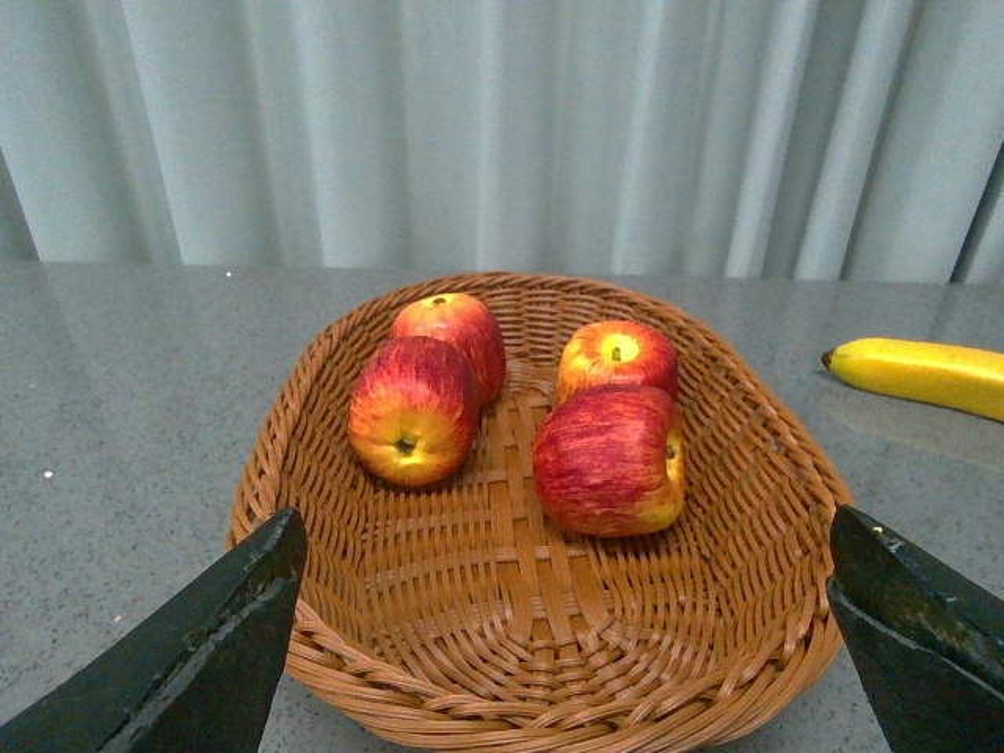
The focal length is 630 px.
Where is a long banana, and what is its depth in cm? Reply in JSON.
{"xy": [957, 377], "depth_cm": 41.1}
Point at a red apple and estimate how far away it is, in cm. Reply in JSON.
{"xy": [455, 317], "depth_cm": 35.5}
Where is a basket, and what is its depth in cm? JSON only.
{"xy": [461, 626], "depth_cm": 24.7}
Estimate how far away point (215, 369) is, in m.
0.46
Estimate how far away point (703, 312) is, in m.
0.57
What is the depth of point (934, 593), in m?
0.08
